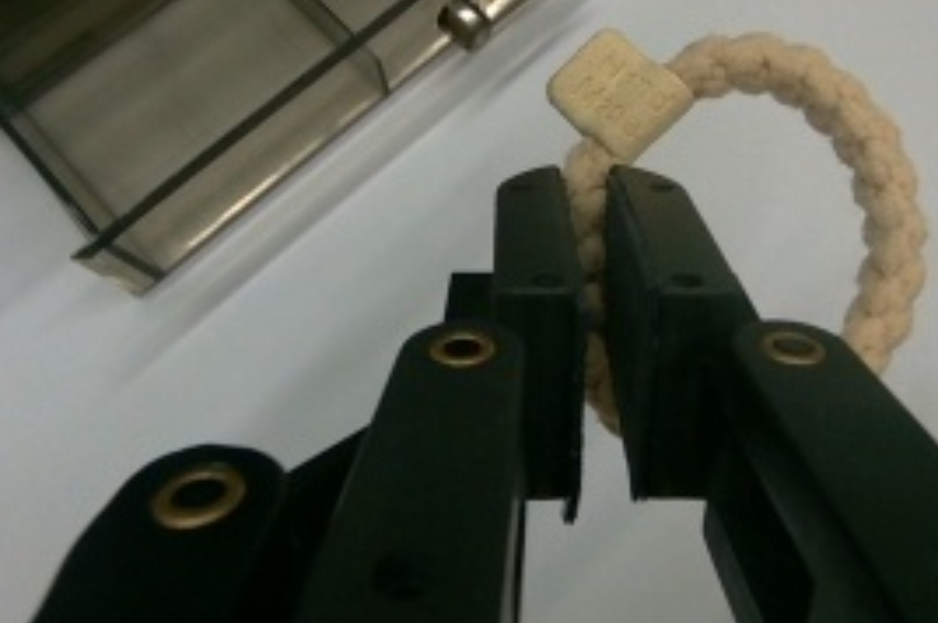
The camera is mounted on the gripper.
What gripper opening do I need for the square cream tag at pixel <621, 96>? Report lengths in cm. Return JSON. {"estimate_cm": 1.5}
